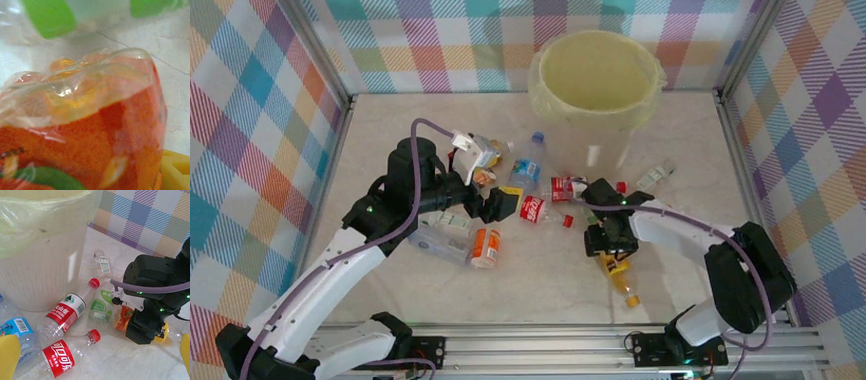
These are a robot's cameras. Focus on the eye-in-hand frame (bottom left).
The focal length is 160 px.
relative position of the red-labelled bottles at column 58, row 359 wrt fingertips in gripper coords
Roughly is fine.
left 3 in, down 8 in, forward 6 in
